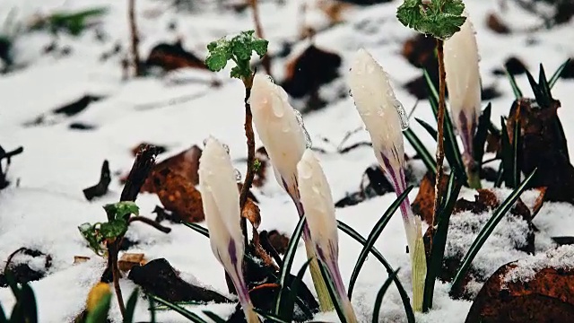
Need to know how long the white flower located at (464,82) is before moving on.
A. 10cm
B. 6cm
C. 4cm
D. 17cm

B

Checking: how far is the green grass blade located at (440,240) from my camera right now?
A. 272cm
B. 41cm
C. 145cm
D. 77cm

B

How far into the scene is the twig located at (440,132), counting from the camera?
A. 65cm
B. 155cm
C. 42cm
D. 100cm

C

